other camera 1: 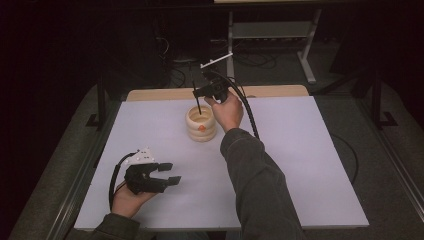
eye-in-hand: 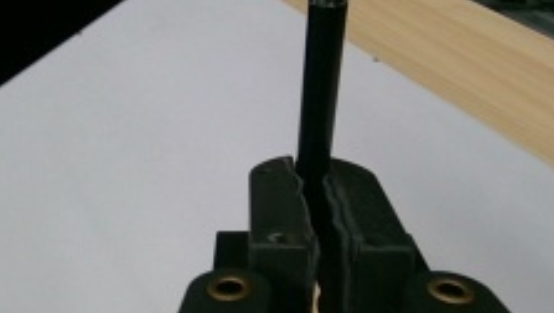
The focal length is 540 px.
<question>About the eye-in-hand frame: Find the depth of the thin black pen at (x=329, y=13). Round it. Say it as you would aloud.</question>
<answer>Nine centimetres.</answer>
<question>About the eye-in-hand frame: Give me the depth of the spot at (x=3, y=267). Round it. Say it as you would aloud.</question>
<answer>Thirty-two centimetres.</answer>
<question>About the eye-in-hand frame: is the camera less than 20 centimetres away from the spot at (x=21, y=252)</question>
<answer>No.</answer>
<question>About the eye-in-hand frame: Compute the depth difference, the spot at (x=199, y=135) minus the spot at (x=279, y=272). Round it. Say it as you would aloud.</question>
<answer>Twenty-seven centimetres.</answer>
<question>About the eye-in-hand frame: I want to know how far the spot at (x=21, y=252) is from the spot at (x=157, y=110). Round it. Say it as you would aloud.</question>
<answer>Twelve centimetres.</answer>
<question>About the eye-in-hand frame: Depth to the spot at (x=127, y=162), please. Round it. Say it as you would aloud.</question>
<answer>Thirty-four centimetres.</answer>
